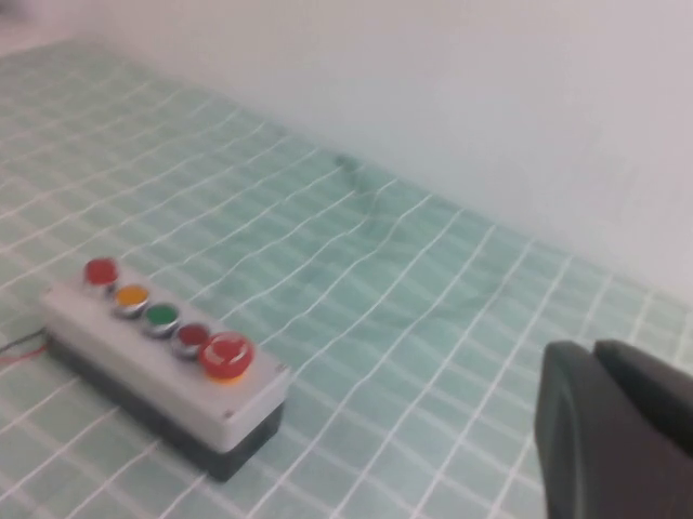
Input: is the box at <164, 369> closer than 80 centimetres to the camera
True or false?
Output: True.
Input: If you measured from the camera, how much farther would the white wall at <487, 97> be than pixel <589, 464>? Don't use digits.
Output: Sixty-seven centimetres.
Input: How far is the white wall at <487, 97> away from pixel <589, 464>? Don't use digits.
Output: Seventy-two centimetres.
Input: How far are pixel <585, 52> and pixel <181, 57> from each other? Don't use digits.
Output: Sixty-two centimetres.
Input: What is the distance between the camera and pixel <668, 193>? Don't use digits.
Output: Sixty-eight centimetres.
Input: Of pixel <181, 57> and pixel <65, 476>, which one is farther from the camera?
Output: Pixel <181, 57>.
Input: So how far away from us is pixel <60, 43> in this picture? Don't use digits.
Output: One hundred eleven centimetres.
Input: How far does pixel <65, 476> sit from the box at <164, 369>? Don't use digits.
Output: Ten centimetres.
